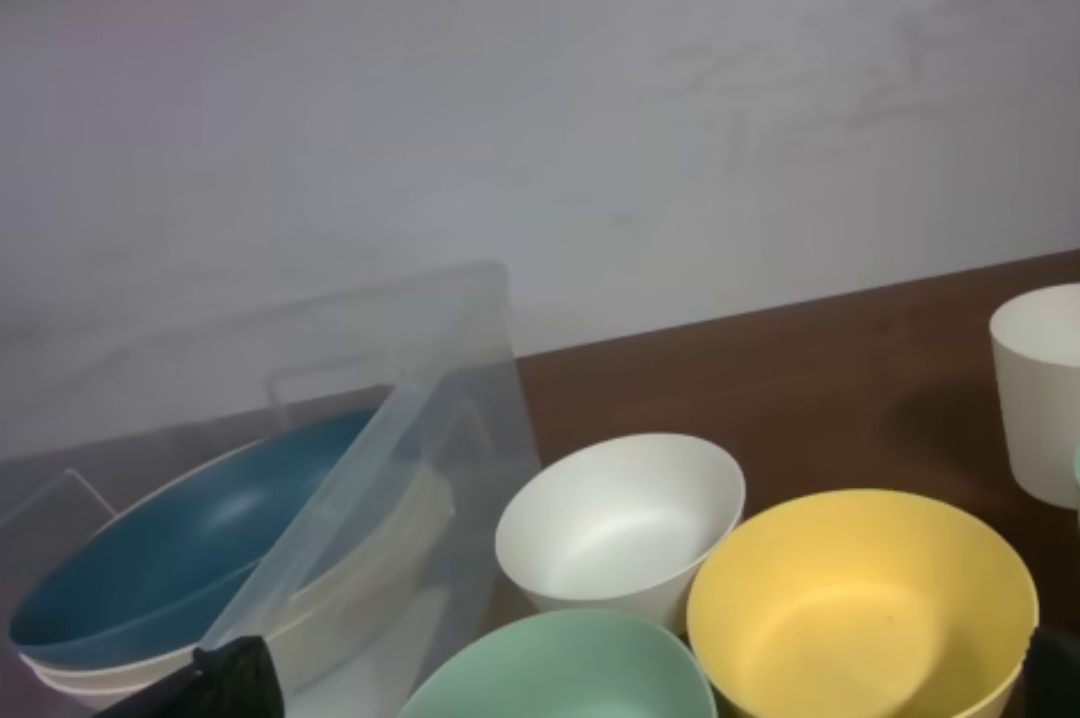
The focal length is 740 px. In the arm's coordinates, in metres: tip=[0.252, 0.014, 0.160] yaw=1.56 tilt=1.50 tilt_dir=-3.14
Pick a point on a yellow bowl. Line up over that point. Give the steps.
Yellow bowl: pixel (862, 598)
Spot straight below the gripper: below the picture
Offset right in the picture ≈ 0.060 m
Offset up in the picture ≈ 0.172 m
Picture right, in the arm's axes = (cos(yaw), sin(yaw)) = (cos(1.56), sin(1.56)) = (0.011, 1.000)
Picture up, in the arm's axes = (-sin(yaw), cos(yaw)) = (-1.000, 0.011)
Move = offset right × picture right + offset up × picture up = 0.060 × (0.011, 1.000) + 0.172 × (-1.000, 0.011) = (-0.171, 0.062) m
Goal = tip + move = (0.252, 0.014) + (-0.171, 0.062) = (0.081, 0.076) m
Distance to move = √((-0.171)² + 0.062²) = 0.182 m
Already lined up (within 0.02 m)? 0.182 ≥ 0.02, so no
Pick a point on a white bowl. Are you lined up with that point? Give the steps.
White bowl: pixel (610, 526)
Spot straight below the gripper: below the picture
Offset right in the picture ≈ -0.055 m
Offset up in the picture ≈ 0.253 m
Picture right, in the arm's axes = (cos(yaw), sin(yaw)) = (cos(1.56), sin(1.56)) = (0.011, 1.000)
Picture up, in the arm's axes = (-sin(yaw), cos(yaw)) = (-1.000, 0.011)
Move = offset right × picture right + offset up × picture up = -0.055 × (0.011, 1.000) + 0.253 × (-1.000, 0.011) = (-0.254, -0.052) m
Goal = tip + move = (0.252, 0.014) + (-0.254, -0.052) = (-0.002, -0.038) m
Distance to move = √((-0.254)² + (-0.052)²) = 0.259 m
Lined up (within 0.02 m)? 0.259 ≥ 0.02, so no
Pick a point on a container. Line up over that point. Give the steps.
Container: pixel (394, 351)
Spot straight below the gripper: below the picture
Offset right in the picture ≈ -0.166 m
Offset up in the picture ≈ 0.335 m
Picture right, in the arm's axes = (cos(yaw), sin(yaw)) = (cos(1.56), sin(1.56)) = (0.011, 1.000)
Picture up, in the arm's axes = (-sin(yaw), cos(yaw)) = (-1.000, 0.011)
Move = offset right × picture right + offset up × picture up = -0.166 × (0.011, 1.000) + 0.335 × (-1.000, 0.011) = (-0.337, -0.162) m
Goal = tip + move = (0.252, 0.014) + (-0.337, -0.162) = (-0.085, -0.148) m
Distance to move = √((-0.337)² + (-0.162)²) = 0.374 m
Already lined up (within 0.02 m)? 0.374 ≥ 0.02, so no
